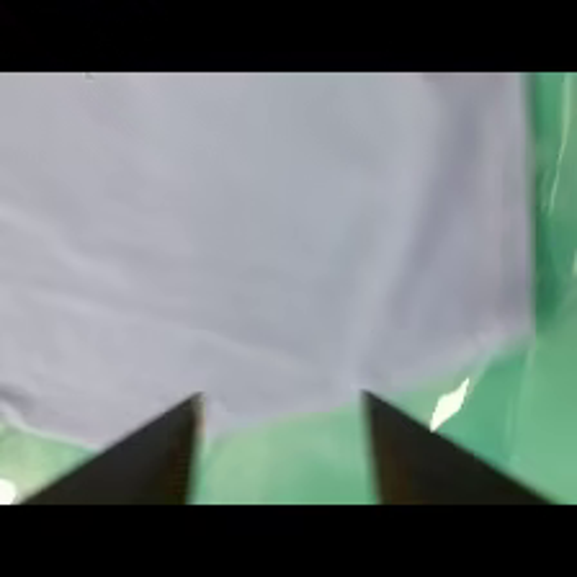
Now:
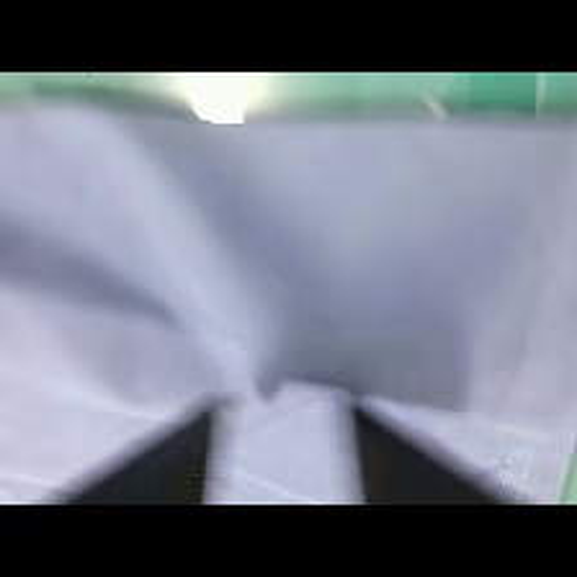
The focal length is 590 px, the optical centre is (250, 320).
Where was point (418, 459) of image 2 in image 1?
on the gripper
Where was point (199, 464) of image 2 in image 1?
on the gripper
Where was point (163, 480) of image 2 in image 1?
on the gripper
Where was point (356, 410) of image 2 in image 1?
on the gripper
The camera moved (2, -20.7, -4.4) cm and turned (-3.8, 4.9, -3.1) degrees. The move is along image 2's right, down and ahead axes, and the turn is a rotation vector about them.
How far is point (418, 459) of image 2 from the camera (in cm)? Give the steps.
Same point in image 1: it moves with the camera, so can't triangulate
Depth: about 12.0 cm
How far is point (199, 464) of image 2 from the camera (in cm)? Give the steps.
Same point in image 1: it moves with the camera, so can't triangulate
Depth: about 12.2 cm
